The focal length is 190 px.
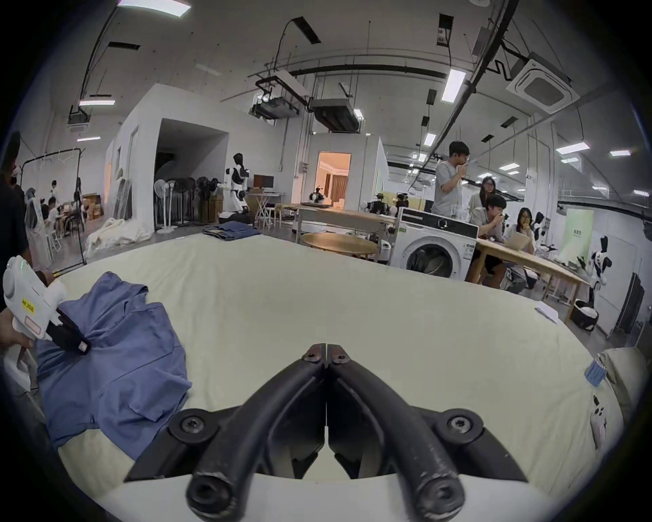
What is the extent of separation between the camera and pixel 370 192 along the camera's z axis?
583.6 cm

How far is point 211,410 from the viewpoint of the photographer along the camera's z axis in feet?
0.562

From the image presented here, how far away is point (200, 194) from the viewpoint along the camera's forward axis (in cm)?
375.3

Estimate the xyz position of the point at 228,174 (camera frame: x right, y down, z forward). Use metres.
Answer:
(-1.845, -1.648, 3.134)

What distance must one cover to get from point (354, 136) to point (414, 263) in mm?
5815

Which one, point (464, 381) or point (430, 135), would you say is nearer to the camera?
point (464, 381)

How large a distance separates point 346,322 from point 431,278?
0.569 metres

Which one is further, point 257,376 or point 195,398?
point 257,376

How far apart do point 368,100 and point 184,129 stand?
6469mm

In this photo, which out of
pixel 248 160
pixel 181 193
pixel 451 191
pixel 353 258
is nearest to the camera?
pixel 353 258

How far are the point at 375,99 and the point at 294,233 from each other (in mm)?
6337

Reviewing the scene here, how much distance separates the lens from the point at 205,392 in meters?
0.193

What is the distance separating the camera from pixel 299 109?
4.856 meters

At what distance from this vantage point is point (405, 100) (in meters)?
5.124

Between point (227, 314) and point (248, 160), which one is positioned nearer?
point (227, 314)

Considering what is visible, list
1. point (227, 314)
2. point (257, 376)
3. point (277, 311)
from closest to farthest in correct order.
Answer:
point (257, 376) → point (227, 314) → point (277, 311)

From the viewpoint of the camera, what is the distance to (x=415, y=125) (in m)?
6.519

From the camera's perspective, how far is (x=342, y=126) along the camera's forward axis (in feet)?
16.345

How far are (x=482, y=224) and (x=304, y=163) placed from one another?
5777 millimetres

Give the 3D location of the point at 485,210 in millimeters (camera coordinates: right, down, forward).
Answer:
(1740, -552, 1596)

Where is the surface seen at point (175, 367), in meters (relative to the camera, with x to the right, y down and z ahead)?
(-0.231, 0.163, 0.208)

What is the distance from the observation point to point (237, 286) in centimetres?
48.5

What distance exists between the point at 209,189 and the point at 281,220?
189.4 cm
